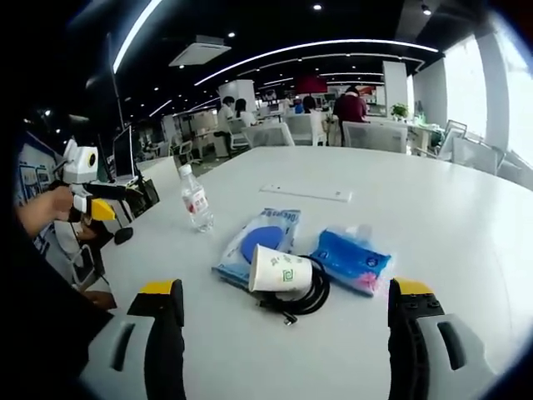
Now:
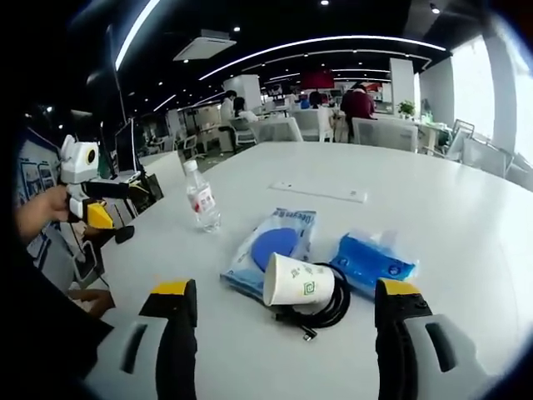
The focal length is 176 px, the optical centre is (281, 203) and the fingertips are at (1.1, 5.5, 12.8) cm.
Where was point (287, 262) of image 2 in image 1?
[267, 252]
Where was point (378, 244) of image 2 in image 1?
[354, 237]
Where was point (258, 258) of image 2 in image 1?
[246, 253]
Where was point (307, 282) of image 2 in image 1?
[286, 269]
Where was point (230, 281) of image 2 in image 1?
[220, 273]
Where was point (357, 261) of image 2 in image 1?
[336, 253]
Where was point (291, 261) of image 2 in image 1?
[272, 251]
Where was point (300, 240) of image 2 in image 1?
[285, 237]
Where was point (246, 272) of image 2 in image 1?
[235, 266]
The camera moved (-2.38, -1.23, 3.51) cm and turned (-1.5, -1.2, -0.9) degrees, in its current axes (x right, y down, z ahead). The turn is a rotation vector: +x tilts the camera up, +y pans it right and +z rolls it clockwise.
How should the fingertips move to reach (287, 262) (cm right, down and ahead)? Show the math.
Match in image 1: (267, 252)
Lens distortion: small
Corrected for the turn = (267, 252) rotated by (1.5, 1.2, 0.9) degrees = (270, 247)
Parallax in x = 270 - 287 = -17 px
Pixels from centre = 270 - 281 = -11 px
Depth = (focal length * move right - pixels from centre * move ahead) / parallax = (176 * (-2.38) - (-11) * 3.51) / (-17) = (-418.88 - (-38.61)) / (-17) = -380.27 / (-17) = 22.4 cm
Right of the camera ~ 0.8 cm
Down from the camera ~ 7.8 cm
From the fingertips = (right, down, depth) - fingertips = (0.8, 7.8, 22.4) - (1.1, 5.5, 12.8) = (-0.3, 2.3, 9.6) cm
If I closed now, would that point be between the fingertips? no
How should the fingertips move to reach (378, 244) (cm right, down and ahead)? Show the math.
Match in image 1: (354, 237)
Lens distortion: too large to triangulate
Depth by eye ~ 25.2 cm
Right of the camera ~ 15.9 cm
Down from the camera ~ 6.8 cm
From the fingertips = (right, down, depth) - fingertips = (15.9, 6.8, 25.2) - (1.1, 5.5, 12.8) = (14.8, 1.3, 12.4) cm
If I closed now, would that point be between the fingertips? no
